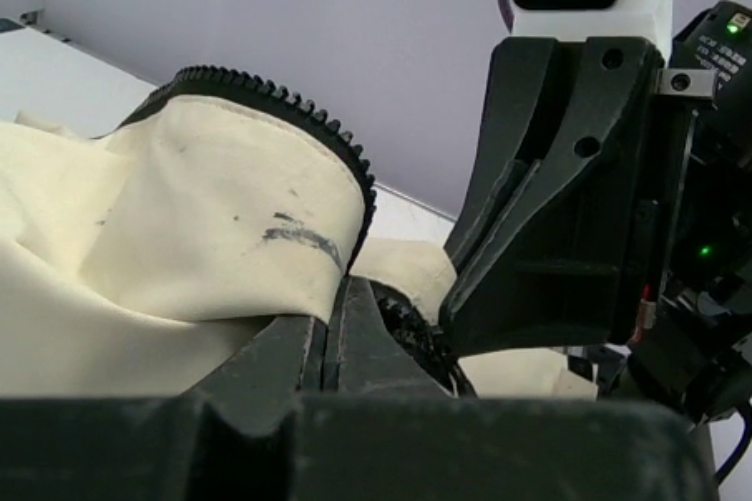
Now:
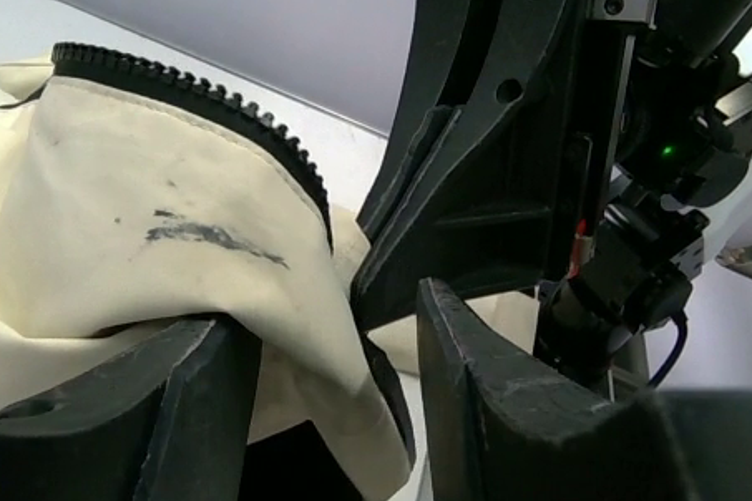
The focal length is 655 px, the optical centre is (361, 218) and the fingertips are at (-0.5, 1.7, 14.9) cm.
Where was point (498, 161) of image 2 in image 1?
[568, 219]
